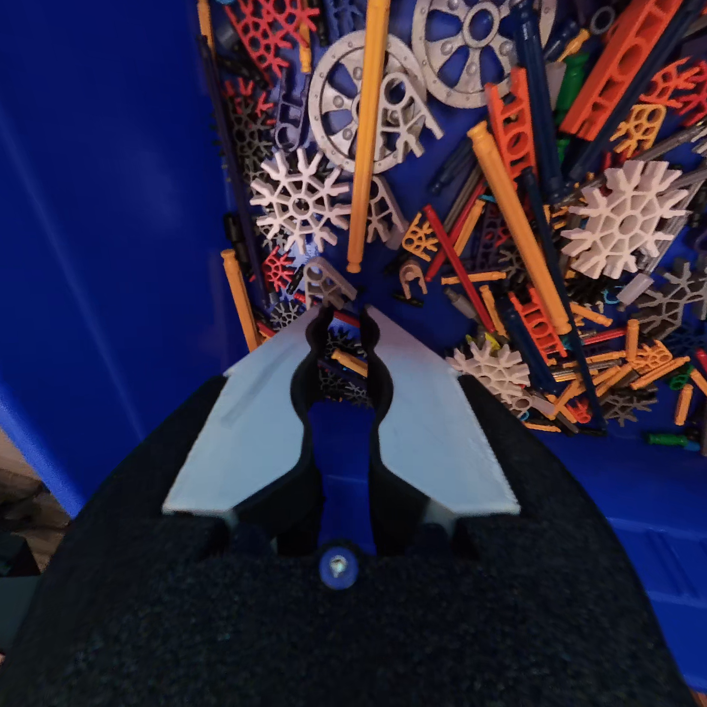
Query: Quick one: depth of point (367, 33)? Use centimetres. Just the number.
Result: 9.5
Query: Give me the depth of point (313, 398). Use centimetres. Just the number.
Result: 10.8
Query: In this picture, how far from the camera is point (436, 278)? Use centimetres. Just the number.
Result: 15.0
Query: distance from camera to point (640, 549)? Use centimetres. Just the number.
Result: 15.1
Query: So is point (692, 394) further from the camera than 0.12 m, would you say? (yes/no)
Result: Yes
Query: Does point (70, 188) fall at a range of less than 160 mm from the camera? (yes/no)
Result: Yes
